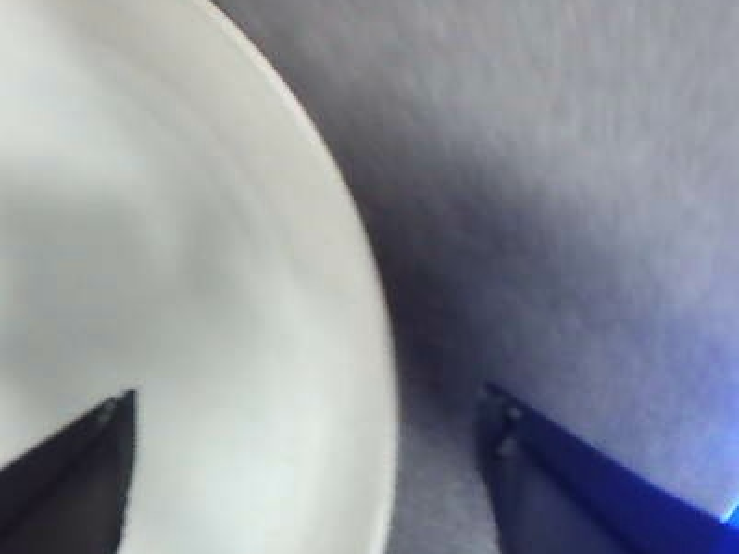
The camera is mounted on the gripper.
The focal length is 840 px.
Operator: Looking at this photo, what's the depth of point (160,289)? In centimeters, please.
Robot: 16.6
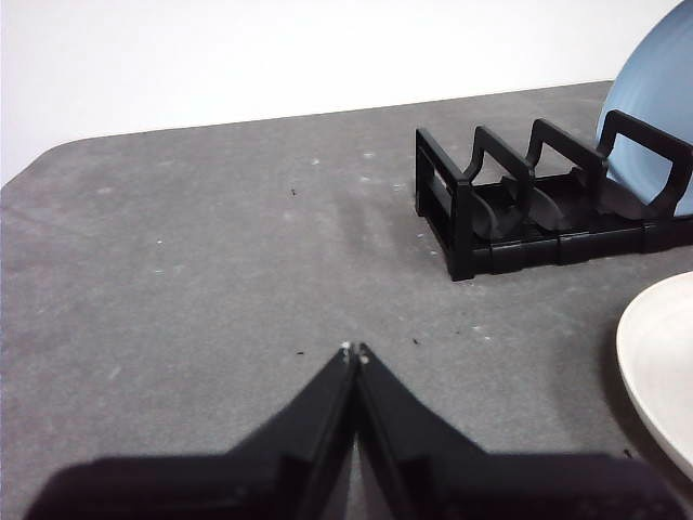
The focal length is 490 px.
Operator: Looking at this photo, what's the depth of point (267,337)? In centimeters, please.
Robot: 32.2
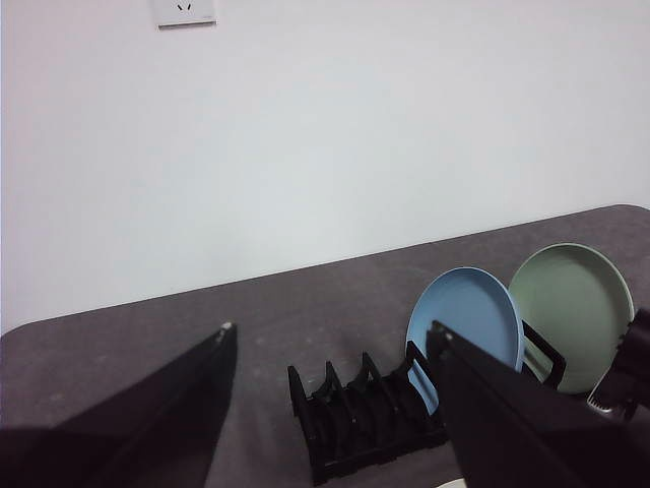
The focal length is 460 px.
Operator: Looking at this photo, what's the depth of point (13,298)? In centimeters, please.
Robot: 82.4
